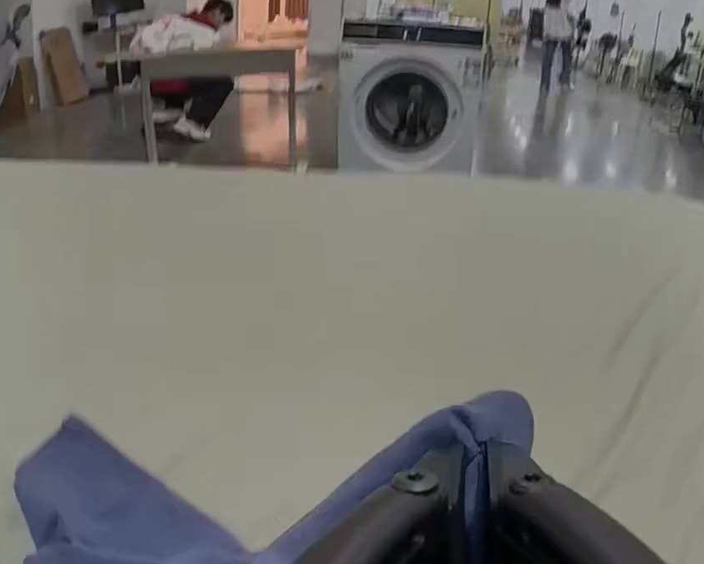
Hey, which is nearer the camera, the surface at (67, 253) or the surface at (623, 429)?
Closer: the surface at (623, 429)
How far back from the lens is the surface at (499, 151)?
Depth: 306.2 centimetres.
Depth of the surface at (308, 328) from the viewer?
It's 52.4 centimetres away.
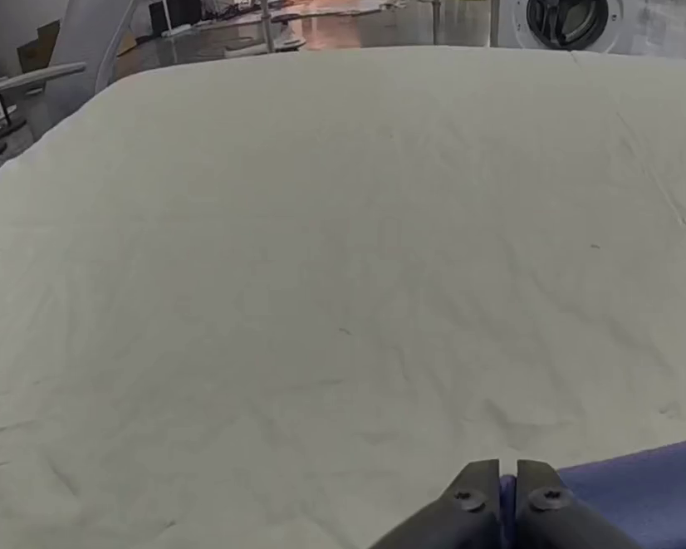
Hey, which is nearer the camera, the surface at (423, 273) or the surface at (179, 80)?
Closer: the surface at (423, 273)
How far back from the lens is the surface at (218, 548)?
Depth: 21.3 centimetres.
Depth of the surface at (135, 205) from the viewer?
It's 49.4 centimetres away.
